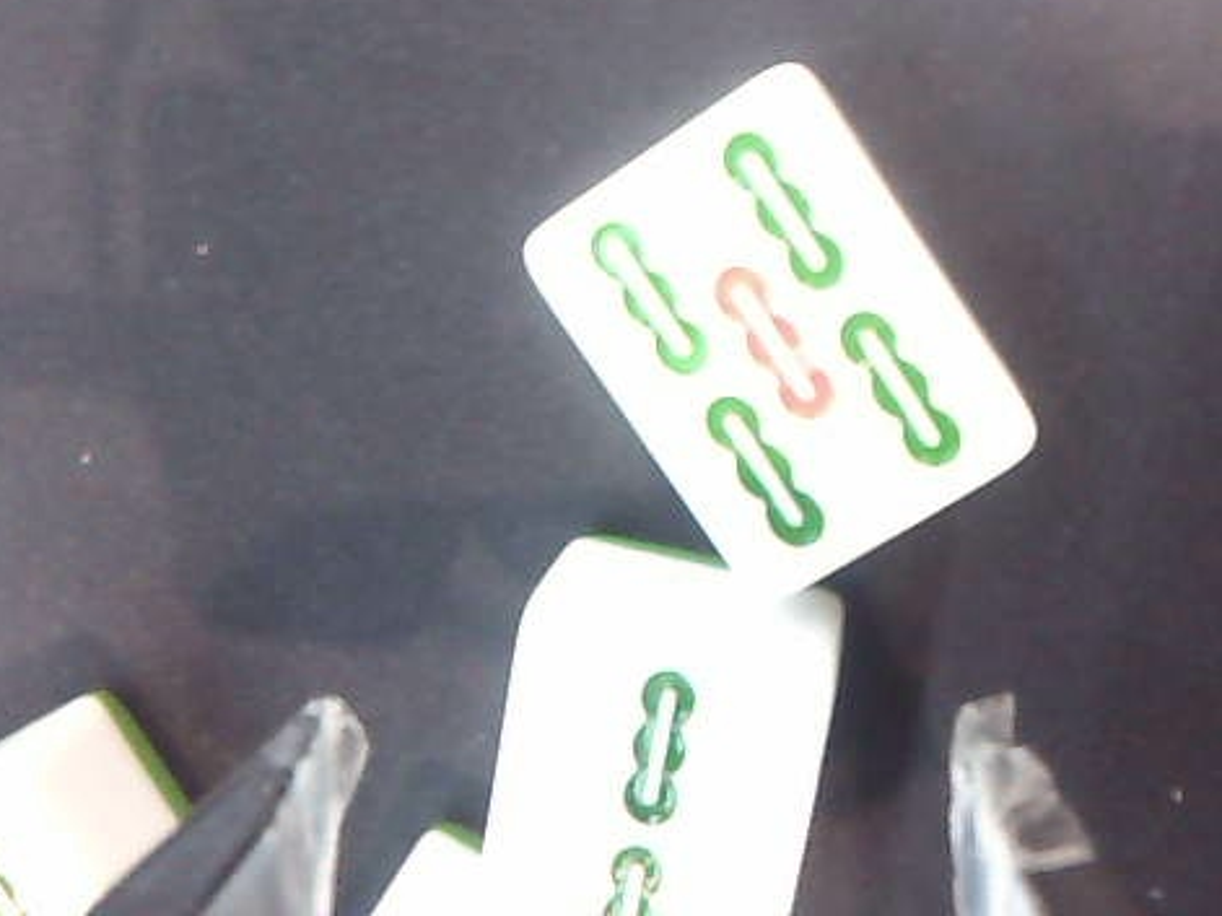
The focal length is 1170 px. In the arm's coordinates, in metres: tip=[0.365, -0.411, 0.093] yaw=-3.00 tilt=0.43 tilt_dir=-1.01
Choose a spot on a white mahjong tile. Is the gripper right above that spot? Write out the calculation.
White mahjong tile: pixel (745, 286)
Where the gripper would land: (707, 642)
Error right in the picture ≈ 0.003 m
Error up in the picture ≈ 0.036 m
Picture right, in the arm's axes = (cos(yaw), sin(yaw)) = (cos(-3.00), sin(-3.00)) = (-0.990, -0.141)
Picture up, in the arm's axes = (-sin(yaw), cos(yaw)) = (0.141, -0.990)
Move = error right * picture right + error up * picture up = 0.003 * (-0.990, -0.141) + 0.036 * (0.141, -0.990) = (0.002, -0.036) m
Target = tip + move = (0.365, -0.411) + (0.002, -0.036) = (0.367, -0.447) m
Distance to move = sqrt(0.002^2 + (-0.036)^2) = 0.036 m
Lined up (within 0.02 m)? 0.036 >= 0.02, so no
